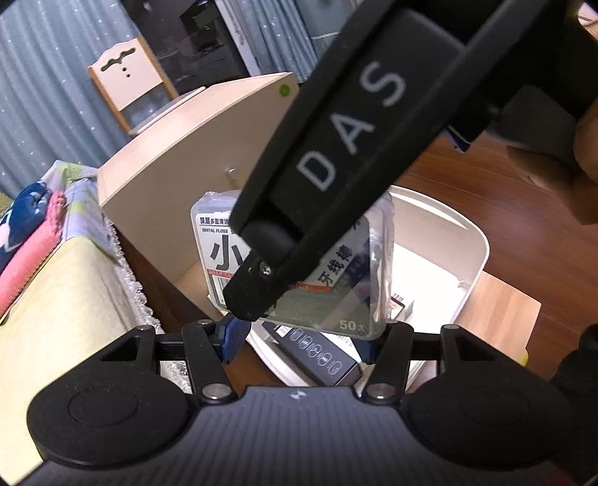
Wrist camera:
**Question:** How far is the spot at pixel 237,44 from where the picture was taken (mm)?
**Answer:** Estimated at 1737 mm.

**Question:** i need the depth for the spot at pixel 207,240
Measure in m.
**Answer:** It's 0.113 m away.

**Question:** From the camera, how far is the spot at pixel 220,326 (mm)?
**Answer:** It's 105 mm away.

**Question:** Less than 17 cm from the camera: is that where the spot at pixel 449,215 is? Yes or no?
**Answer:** No.

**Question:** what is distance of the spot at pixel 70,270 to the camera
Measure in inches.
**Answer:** The depth is 16.6 in.

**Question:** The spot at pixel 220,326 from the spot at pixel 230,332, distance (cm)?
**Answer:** Straight line: 0.5 cm.

